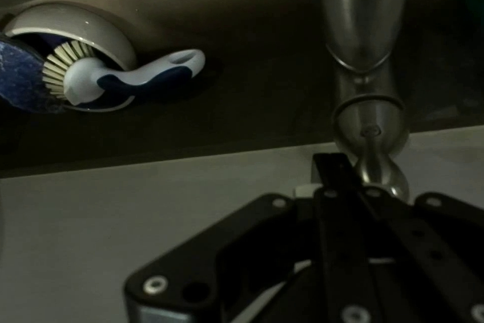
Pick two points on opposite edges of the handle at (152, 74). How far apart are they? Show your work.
True size: about 10.7 cm
Edges: (99, 86), (204, 63)
Size in the image = sqrt((204 - 99)^2 + (86 - 63)^2) = 107 px
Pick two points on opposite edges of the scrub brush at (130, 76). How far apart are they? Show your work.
True size: about 13.7 cm
Edges: (42, 70), (187, 81)
Size in the image = sqrt((187 - 42)^2 + (81 - 70)^2) = 145 px
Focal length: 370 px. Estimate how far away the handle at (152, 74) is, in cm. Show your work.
Depth = focal length * true size / size in the image = 370 * 10.7 / 107 = 37.0 cm
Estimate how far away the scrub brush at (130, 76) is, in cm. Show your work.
Depth = focal length * true size / size in the image = 370 * 13.7 / 145 = 35.0 cm
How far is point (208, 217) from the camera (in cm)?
36.8
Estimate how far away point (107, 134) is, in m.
0.44
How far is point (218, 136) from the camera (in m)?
0.40
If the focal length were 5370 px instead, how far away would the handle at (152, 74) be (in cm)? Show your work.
Depth = focal length * true size / size in the image = 5370 * 10.7 / 107 = 537.0 cm
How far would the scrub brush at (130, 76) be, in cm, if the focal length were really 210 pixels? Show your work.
Depth = focal length * true size / size in the image = 210 * 13.7 / 145 = 19.8 cm
